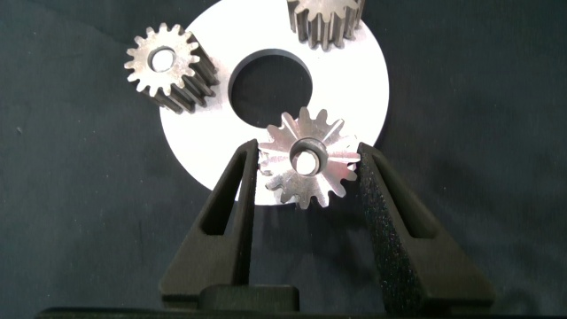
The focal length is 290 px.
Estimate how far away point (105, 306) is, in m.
0.17
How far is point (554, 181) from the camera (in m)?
0.16
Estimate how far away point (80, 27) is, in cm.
19.8
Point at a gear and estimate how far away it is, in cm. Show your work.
Location: (172, 66)
Opposite edges: (152, 99), (193, 36)
Span in pixels = √((193 - 152)² + (99 - 36)²) = 75 px
Real span ≈ 3.9 cm
Depth = focal length · real span / span in pixels = 290 · 3.9 / 75 = 15.1 cm
